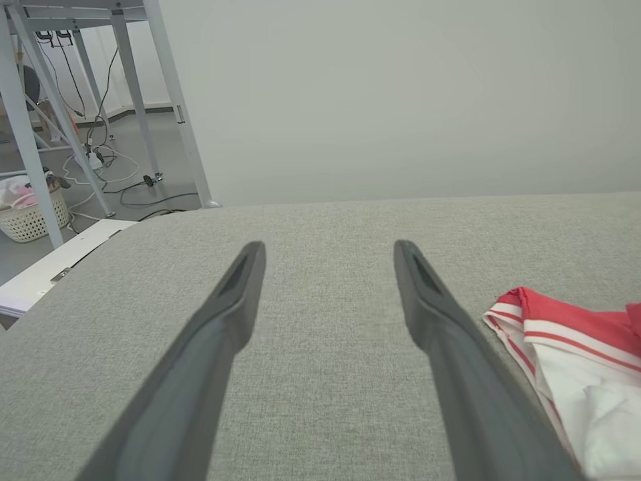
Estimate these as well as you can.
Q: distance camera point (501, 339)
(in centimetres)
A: around 23.4cm
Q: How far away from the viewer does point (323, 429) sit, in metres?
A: around 0.199m
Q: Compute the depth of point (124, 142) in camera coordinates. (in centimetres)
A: around 219.9cm
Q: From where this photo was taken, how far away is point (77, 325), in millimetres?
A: around 295mm
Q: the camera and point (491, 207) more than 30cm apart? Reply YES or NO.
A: YES
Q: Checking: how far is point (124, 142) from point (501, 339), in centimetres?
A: around 258.0cm
